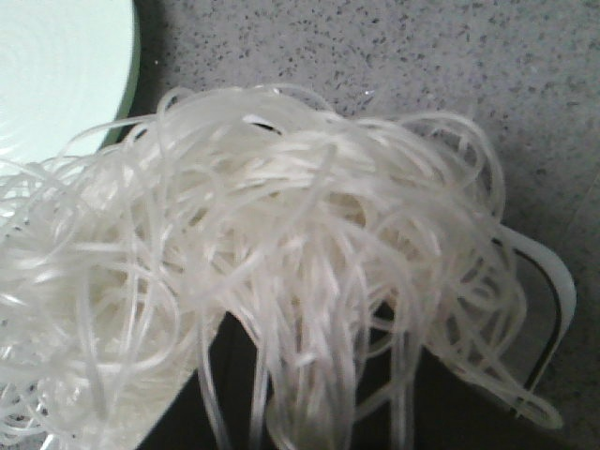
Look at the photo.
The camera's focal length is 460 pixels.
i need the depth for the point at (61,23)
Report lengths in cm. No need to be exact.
23
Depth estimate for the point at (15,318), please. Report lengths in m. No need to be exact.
0.13
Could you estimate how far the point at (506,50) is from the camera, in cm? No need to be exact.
19
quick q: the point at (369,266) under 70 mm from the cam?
nope
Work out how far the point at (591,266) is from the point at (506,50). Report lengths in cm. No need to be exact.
9
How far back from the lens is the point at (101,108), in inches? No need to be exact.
9
